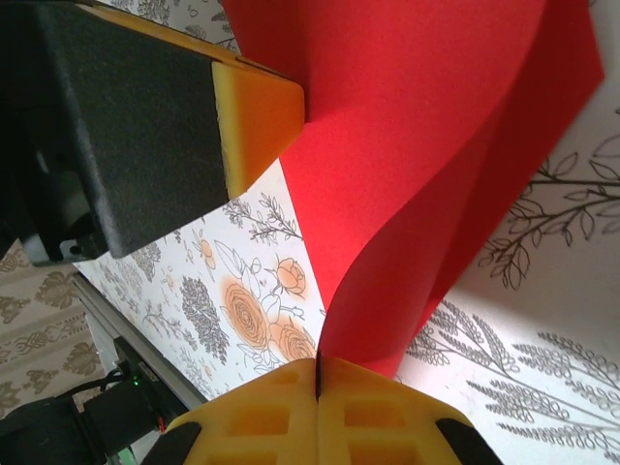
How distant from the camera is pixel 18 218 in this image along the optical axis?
0.094m

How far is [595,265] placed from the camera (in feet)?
0.260

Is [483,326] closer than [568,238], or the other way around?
[568,238]

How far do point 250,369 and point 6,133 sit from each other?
17.5 cm

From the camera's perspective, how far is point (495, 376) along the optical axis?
10.5 centimetres

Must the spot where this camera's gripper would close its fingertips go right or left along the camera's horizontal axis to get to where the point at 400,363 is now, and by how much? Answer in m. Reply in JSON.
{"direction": "right", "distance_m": 0.029}

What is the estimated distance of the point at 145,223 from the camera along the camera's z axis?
0.322ft

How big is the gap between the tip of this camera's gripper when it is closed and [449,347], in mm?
45

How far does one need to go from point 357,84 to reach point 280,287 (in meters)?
0.097

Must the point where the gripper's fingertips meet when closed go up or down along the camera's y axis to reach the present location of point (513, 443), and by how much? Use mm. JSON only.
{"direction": "down", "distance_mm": 25}

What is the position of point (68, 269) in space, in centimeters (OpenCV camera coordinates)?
(-40.6, 6.2, 62.2)

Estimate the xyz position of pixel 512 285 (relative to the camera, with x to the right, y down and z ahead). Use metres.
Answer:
(0.050, 0.013, 0.093)

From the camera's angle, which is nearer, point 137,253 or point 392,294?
point 392,294

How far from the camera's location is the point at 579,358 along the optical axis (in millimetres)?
87

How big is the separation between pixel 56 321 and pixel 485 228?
72.8 centimetres

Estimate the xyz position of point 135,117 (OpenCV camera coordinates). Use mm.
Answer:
(-40, -26, 85)

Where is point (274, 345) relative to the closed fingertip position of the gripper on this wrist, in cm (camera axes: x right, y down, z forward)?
(-2.1, 2.2, 9.8)

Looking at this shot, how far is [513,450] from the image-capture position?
0.108 metres

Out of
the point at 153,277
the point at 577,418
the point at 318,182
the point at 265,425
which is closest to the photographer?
the point at 265,425

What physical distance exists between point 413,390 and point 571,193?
0.171 feet

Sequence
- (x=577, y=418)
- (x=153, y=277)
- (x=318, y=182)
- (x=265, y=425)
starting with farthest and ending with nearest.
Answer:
(x=153, y=277) > (x=318, y=182) > (x=577, y=418) > (x=265, y=425)

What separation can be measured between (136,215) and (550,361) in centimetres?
11.0

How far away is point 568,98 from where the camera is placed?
73mm

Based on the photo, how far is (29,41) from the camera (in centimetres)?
7.7

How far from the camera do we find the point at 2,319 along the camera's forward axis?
1.880ft

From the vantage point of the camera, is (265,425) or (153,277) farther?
(153,277)
